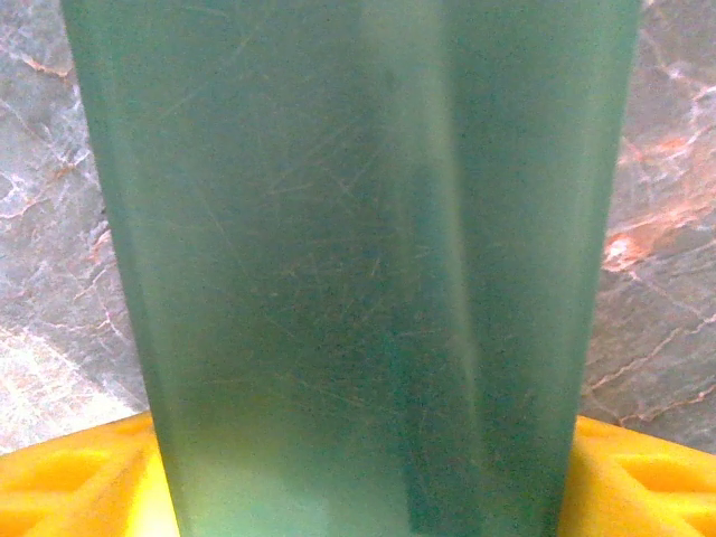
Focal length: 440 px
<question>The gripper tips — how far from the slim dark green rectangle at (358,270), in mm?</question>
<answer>The slim dark green rectangle at (358,270) is 44 mm away.</answer>
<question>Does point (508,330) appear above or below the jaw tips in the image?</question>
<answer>In the image, point (508,330) is above the jaw tips.</answer>
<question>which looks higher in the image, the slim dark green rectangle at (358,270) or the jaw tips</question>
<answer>In the image, the slim dark green rectangle at (358,270) appears higher than the jaw tips.</answer>
